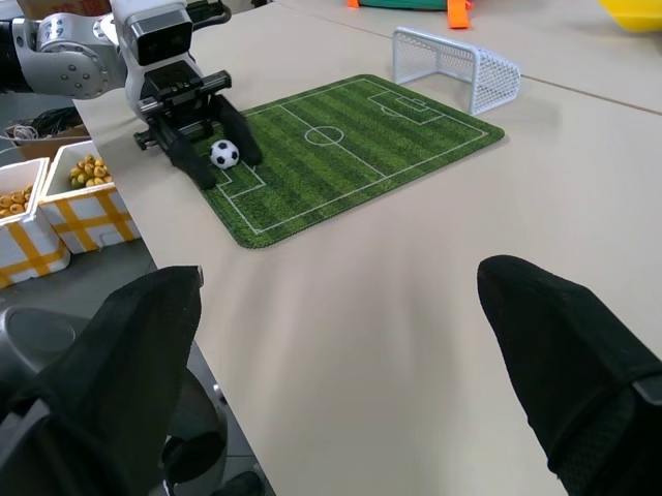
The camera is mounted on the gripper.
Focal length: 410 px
> In this picture, how far from the camera is the spot at [514, 330] (mm)? A rough figure will do.
85 millimeters
> Tell me which of the spot at [548, 29] and the mat at pixel [347, 150] is more distant from the lens.
the spot at [548, 29]
> Which of the spot at [113, 148] and the spot at [263, 442] is at the front, depth-wise?
the spot at [263, 442]
> Depth to the spot at [271, 333], please. (in mm) A rough figure will do.
203 millimeters
> For this image, is the camera closer to the spot at [641, 128] or not, when compared with the spot at [378, 209]? True or false?
false
> How far are the spot at [263, 442] and the mat at pixel [347, 150] from each other (mm)? A rough figure will do.
233 millimeters
> distance the spot at [113, 148] and the spot at [378, 209]
(in mm) A rough figure will do.
260 millimeters
